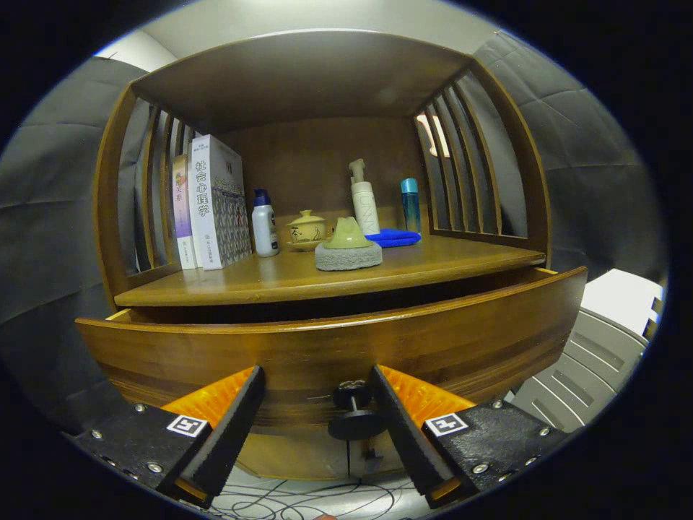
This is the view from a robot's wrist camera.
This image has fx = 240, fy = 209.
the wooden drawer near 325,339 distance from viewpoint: 0.133 metres.
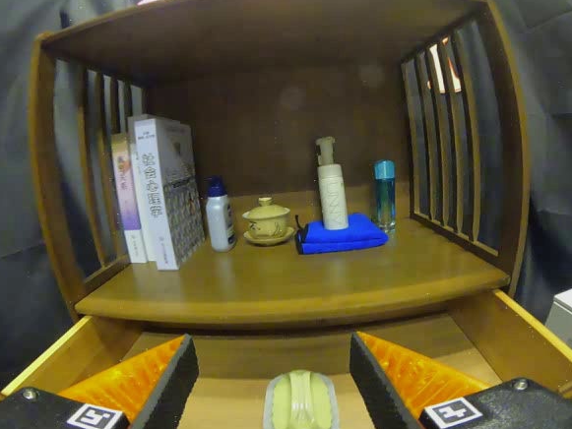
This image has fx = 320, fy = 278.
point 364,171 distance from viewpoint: 0.630 metres.
